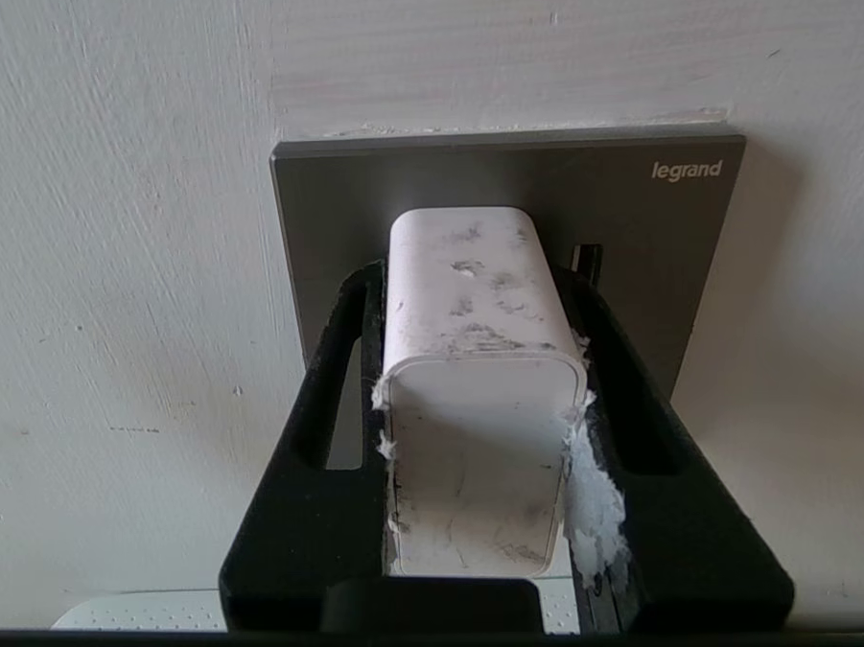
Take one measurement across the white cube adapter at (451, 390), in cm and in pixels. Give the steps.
Real size ~ 3.1 cm
Edge pixels: (374, 390), (585, 392)
Size in pixels = sqrt((585 - 374)**2 + (392 - 390)**2) = 211 px
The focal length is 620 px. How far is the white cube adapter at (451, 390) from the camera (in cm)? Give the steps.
Distance = focal length * real size / size in pixels = 620 * 3.1 / 211 = 9.1 cm
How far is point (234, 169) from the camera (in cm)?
12.7
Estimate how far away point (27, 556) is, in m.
0.203
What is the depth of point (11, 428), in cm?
17.0
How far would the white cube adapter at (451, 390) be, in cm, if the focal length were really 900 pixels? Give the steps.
Distance = focal length * real size / size in pixels = 900 * 3.1 / 211 = 13.2 cm
